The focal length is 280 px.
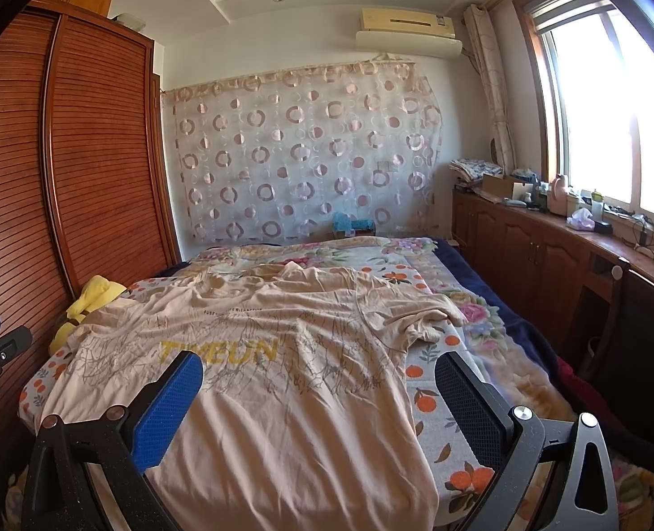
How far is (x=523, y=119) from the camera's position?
4.552 ft

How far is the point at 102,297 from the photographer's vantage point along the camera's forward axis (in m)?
0.615

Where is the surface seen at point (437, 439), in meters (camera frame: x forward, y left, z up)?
(0.189, -0.096, -0.147)

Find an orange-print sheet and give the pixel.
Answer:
[437,400]

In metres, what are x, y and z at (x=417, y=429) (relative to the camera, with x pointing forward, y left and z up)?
(0.202, -0.080, -0.142)

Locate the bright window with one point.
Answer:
[611,117]

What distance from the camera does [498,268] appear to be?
1.473m

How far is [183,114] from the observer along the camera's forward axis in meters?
1.804

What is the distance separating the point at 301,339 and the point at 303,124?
194.2cm

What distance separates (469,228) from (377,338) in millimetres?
1823

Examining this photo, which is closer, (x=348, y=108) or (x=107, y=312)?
(x=107, y=312)

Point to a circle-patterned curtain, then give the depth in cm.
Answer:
(302, 157), 198.4 cm

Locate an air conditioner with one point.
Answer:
[405, 22]

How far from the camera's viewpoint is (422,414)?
8.58 inches

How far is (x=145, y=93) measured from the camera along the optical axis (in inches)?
38.17

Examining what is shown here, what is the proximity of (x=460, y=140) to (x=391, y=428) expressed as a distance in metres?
2.304

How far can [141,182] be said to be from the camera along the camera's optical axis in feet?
3.484

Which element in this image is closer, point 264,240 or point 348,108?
point 348,108

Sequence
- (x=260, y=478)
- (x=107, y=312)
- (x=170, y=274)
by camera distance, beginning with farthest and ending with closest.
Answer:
(x=170, y=274), (x=107, y=312), (x=260, y=478)

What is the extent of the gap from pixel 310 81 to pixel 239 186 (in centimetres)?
99.7

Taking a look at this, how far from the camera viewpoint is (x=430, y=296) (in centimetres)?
41.5
